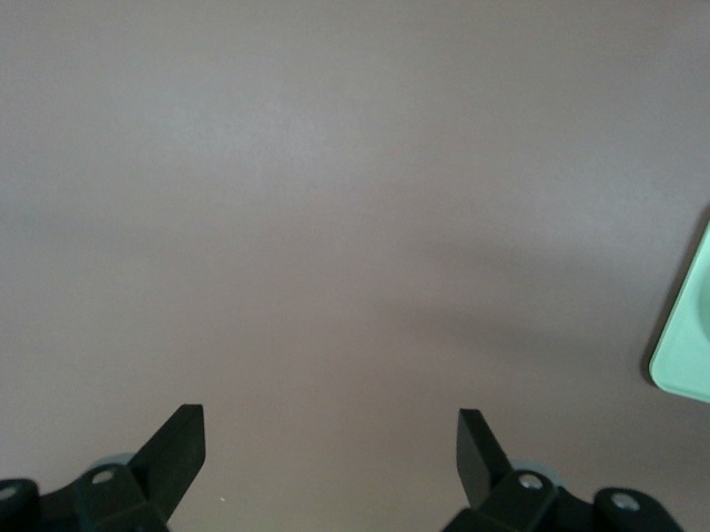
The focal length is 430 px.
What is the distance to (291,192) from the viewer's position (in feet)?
1.86

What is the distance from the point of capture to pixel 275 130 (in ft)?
1.82

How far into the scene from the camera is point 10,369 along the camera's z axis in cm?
63.6

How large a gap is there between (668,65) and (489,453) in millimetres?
597

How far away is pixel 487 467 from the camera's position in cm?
11.5

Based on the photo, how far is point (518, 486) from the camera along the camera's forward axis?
0.338 feet

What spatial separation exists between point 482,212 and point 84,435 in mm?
669

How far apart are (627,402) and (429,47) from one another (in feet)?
1.78

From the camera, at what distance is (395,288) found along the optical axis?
1.907ft

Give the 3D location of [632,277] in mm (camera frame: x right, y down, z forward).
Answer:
(360, 9, 560)

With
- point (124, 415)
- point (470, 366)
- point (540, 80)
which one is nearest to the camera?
point (540, 80)

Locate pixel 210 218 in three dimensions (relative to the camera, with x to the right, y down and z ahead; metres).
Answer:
(-0.200, -0.070, 0.579)

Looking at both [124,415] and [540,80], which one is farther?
[124,415]

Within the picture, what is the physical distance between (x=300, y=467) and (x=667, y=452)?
52.4 centimetres

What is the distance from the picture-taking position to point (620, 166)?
1.760ft

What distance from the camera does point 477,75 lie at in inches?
20.77

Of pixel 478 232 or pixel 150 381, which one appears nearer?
pixel 478 232

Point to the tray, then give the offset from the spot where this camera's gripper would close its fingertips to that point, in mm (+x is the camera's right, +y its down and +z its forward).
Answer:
(688, 345), offset (449, 37, 403)
